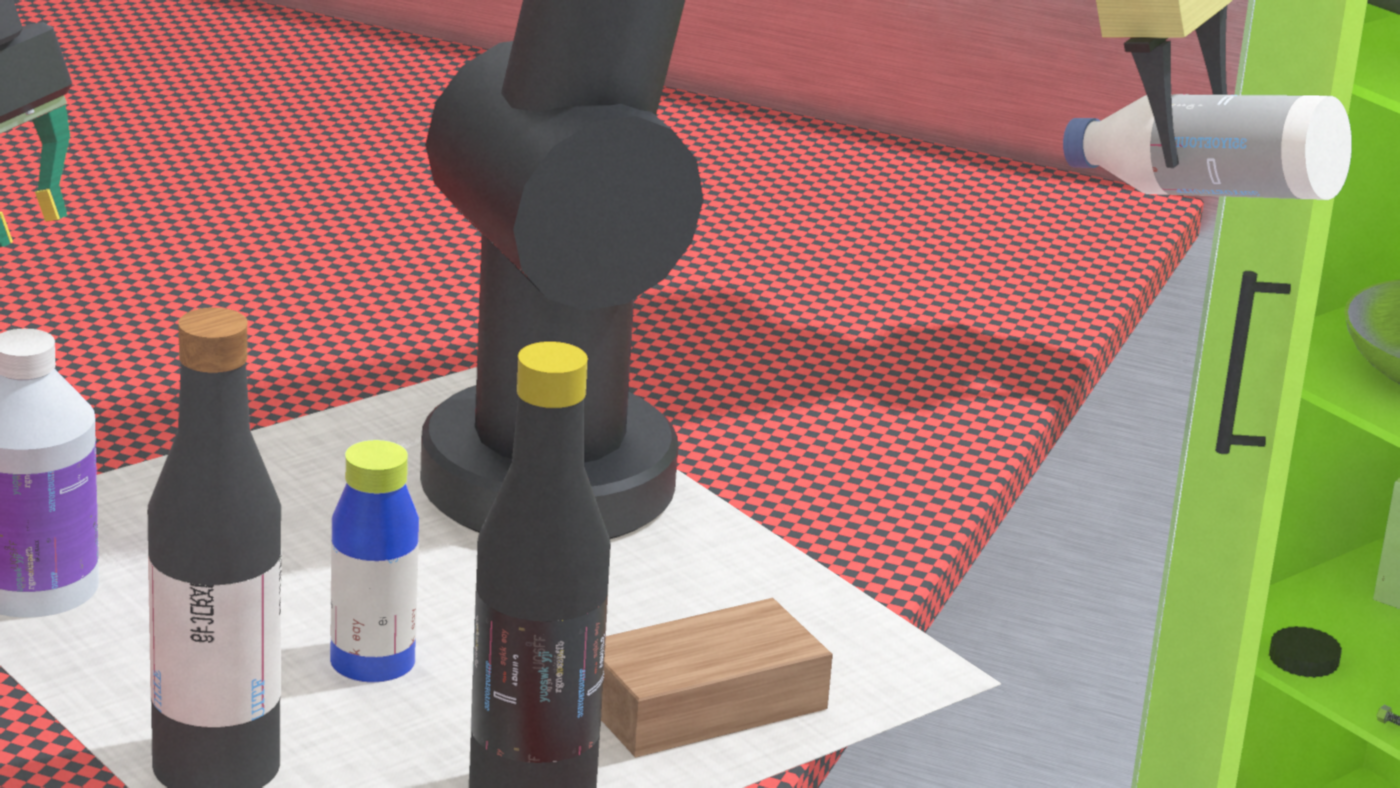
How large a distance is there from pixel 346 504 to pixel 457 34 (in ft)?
2.895

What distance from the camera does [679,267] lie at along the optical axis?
2024mm

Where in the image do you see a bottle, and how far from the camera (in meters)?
[541, 594], 1.397 meters

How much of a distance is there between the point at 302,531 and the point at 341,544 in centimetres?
16.2

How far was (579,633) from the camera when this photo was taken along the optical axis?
55.65 inches

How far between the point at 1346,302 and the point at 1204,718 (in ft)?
1.377

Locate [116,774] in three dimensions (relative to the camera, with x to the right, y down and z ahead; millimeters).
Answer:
(-273, 178, 1478)

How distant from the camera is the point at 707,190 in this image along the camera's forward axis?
2.137 meters

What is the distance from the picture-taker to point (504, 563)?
1.397 metres

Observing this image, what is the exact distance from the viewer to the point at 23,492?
1564 mm

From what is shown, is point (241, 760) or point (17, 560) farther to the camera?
point (17, 560)

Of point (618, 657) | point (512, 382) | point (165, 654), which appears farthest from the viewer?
point (512, 382)

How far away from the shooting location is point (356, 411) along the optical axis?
181.8 centimetres

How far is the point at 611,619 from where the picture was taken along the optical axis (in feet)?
5.350

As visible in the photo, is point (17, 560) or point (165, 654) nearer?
point (165, 654)

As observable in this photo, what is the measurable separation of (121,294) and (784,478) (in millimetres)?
445

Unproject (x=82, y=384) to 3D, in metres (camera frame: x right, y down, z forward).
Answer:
(-0.357, -0.005, 1.828)

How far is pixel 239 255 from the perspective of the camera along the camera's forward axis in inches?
78.66
